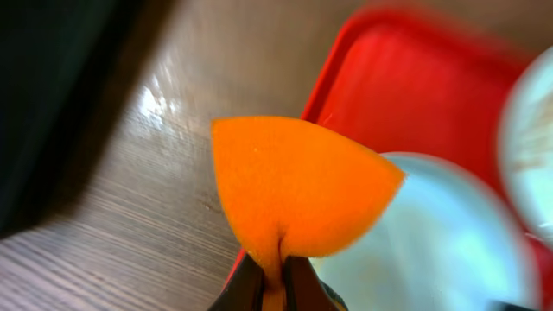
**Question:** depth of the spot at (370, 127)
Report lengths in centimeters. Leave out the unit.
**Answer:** 22.3

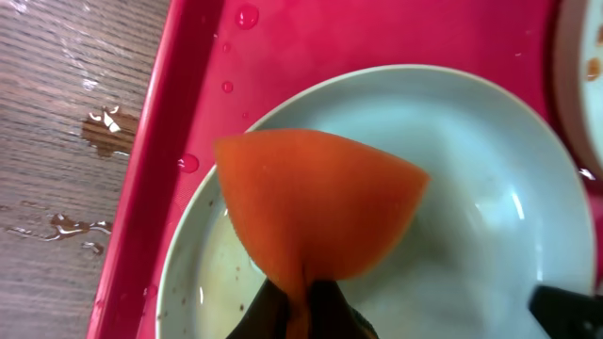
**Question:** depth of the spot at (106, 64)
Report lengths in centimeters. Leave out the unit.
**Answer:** 11.0

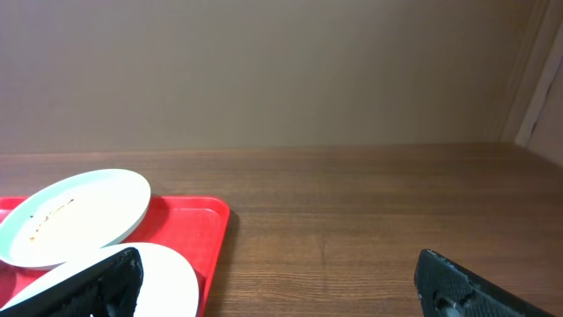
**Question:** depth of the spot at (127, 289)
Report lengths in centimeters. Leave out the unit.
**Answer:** 8.6

